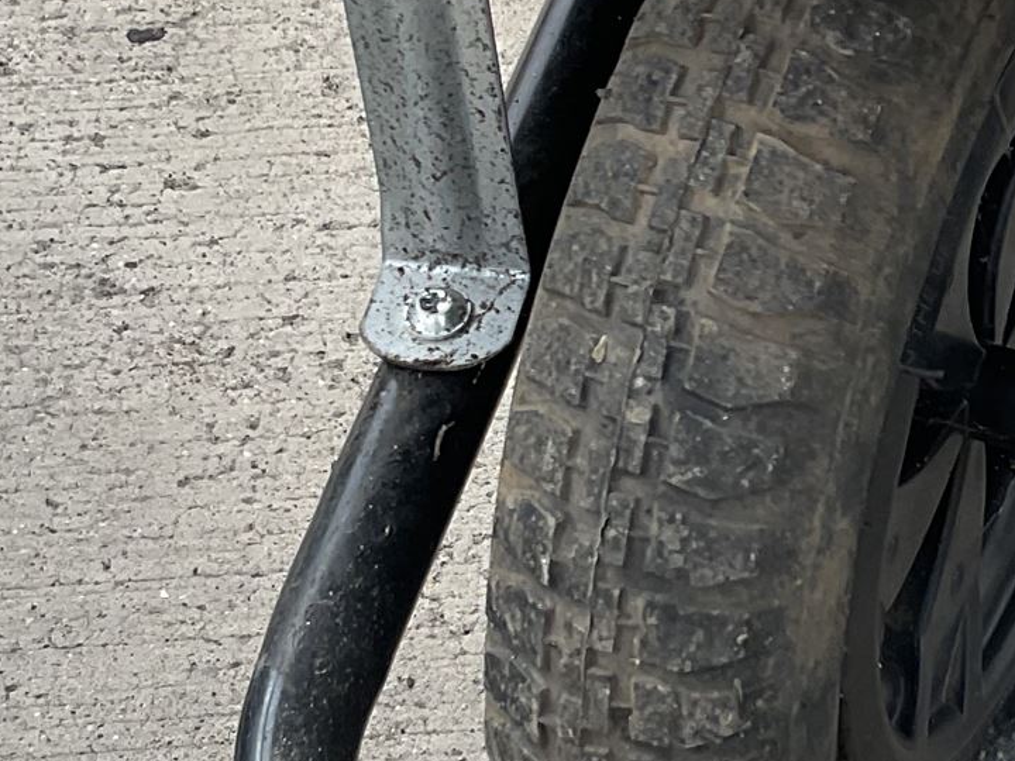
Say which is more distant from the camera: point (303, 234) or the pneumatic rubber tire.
Point (303, 234)

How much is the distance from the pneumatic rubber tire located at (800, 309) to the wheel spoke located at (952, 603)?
~0.25 meters

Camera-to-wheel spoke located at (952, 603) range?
~1.21 meters

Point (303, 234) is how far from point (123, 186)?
~0.08 meters

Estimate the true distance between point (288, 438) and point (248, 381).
~0.04 meters

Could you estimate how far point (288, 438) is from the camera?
~1.47 meters

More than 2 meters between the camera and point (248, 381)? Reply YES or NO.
NO

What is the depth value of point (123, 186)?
~1.58 meters

